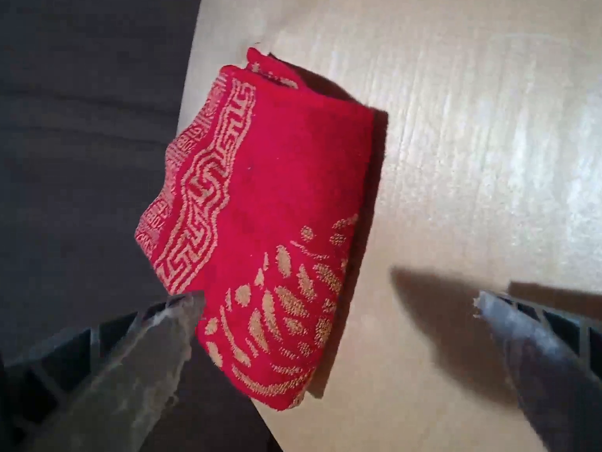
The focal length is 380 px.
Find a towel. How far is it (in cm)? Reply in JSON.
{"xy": [266, 220], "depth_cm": 20.0}
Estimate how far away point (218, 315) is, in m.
0.221
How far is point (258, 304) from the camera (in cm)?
19.6
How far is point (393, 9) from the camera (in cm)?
18.8
